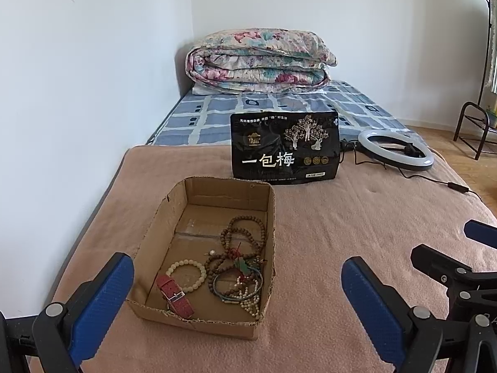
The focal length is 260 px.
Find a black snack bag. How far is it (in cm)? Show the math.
Pixel: (285, 147)
Opposite edges: (285, 112), (287, 184)
Apparent size = sqrt((287 - 285)^2 + (184 - 112)^2) = 72 px
True size ≈ 15.4 cm
Depth = focal length * true size / apparent size = 260 * 15.4 / 72 = 55.6 cm
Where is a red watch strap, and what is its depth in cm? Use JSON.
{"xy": [175, 294], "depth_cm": 26.7}
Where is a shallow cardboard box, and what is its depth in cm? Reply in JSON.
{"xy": [207, 254], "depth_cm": 38.7}
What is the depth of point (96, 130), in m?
0.497
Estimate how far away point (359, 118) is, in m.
0.937
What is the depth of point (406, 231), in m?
0.402
